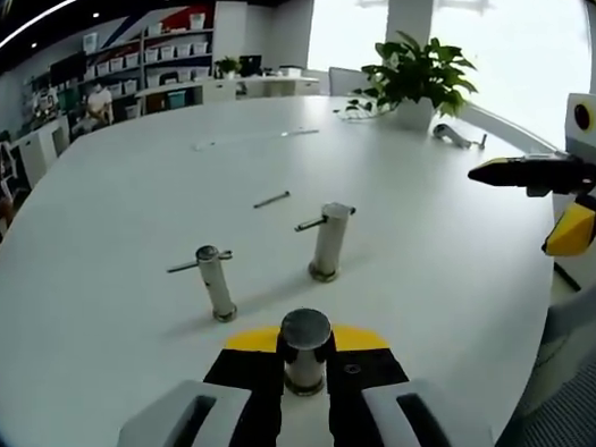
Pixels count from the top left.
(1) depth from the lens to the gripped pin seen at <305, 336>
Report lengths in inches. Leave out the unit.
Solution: 3.5
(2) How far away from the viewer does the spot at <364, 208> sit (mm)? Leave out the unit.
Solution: 291
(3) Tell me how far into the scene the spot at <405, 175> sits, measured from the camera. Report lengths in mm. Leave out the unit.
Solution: 389
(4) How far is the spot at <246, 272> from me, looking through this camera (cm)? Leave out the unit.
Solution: 19.8
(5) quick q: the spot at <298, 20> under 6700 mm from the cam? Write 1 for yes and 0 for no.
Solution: 1
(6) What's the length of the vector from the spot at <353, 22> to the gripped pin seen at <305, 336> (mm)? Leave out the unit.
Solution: 3971
